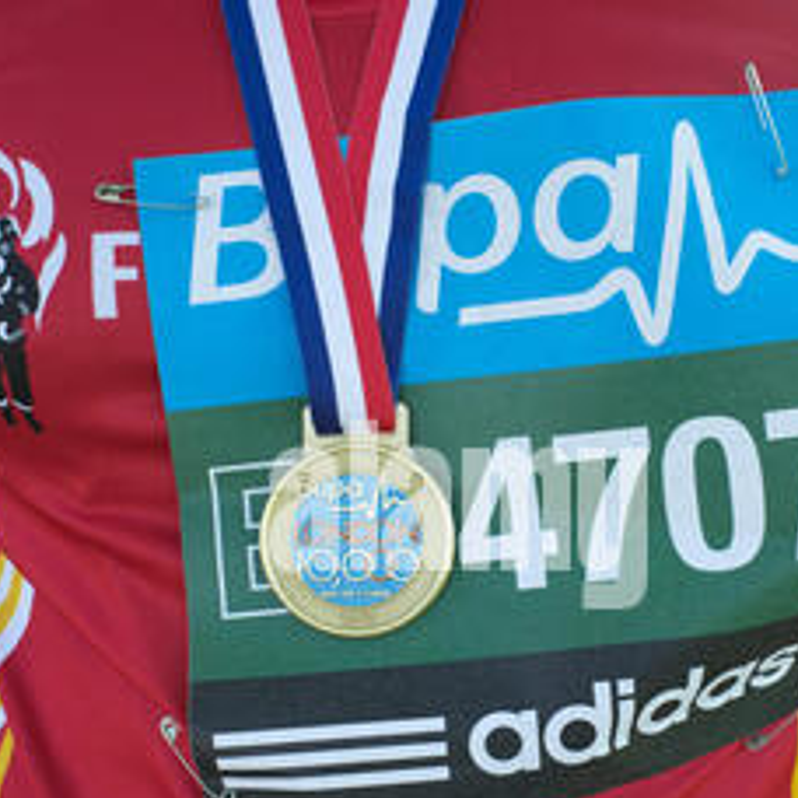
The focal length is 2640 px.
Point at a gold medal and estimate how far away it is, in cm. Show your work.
Position in the image: (358, 533)
Endpoints: (355, 635), (362, 435)
Size in pixels = sqrt((362 - 355)^2 + (635 - 435)^2) = 200 px
Physical size ≈ 6.3 cm
Distance from the camera = focal length * physical size / size in pixels = 2640 * 6.3 / 200 = 83.2 cm
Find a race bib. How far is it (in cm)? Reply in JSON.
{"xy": [558, 463], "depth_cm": 83.9}
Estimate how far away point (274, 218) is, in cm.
83.5
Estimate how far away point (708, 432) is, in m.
0.842
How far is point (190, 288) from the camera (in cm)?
84.4
